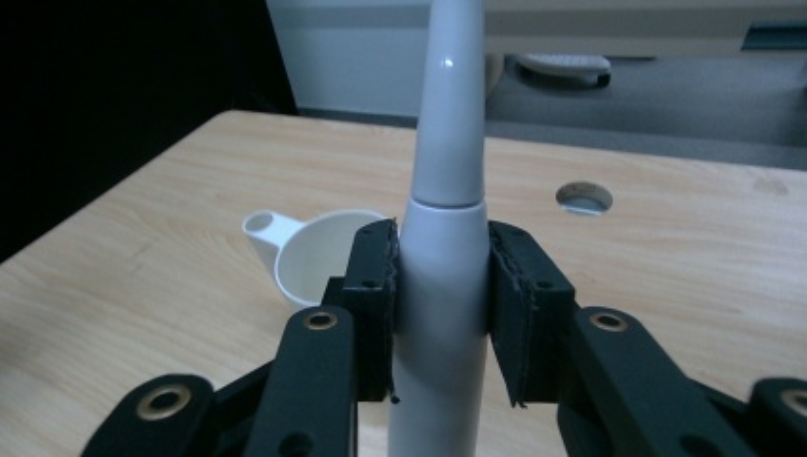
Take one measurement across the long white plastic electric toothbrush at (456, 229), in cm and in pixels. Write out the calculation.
Physical span ≈ 1.8 cm
Edges: (402, 226), (486, 231)
Span in the image = √((486 - 402)² + (231 - 226)²) = 84 px
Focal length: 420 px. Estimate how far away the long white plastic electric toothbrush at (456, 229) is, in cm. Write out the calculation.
Distance = focal length × physical span / span in the image = 420 × 1.8 / 84 = 9.0 cm
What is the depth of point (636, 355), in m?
0.061
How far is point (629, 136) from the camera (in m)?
1.429
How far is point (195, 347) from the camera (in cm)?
32.5
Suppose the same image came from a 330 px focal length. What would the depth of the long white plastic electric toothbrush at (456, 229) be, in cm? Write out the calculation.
Distance = focal length × physical span / span in the image = 330 × 1.8 / 84 = 7.1 cm
